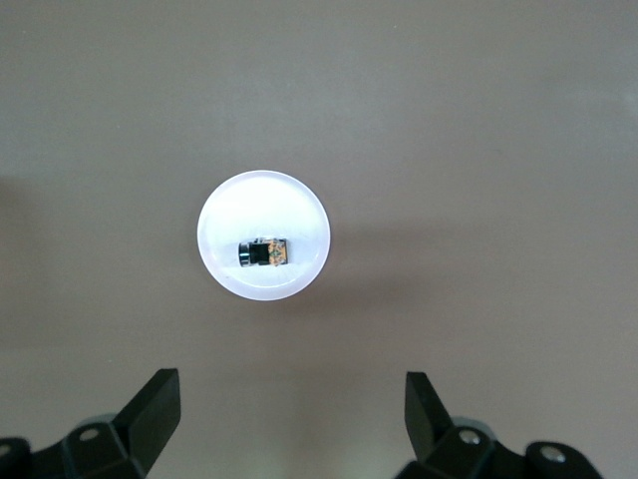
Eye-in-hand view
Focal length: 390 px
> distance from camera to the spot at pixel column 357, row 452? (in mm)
~624 mm
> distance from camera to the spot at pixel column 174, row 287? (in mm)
~568 mm
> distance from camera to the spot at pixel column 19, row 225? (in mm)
~545 mm
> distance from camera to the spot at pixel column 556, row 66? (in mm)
~519 mm
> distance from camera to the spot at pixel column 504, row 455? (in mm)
~105 mm
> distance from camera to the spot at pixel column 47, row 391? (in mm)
~595 mm
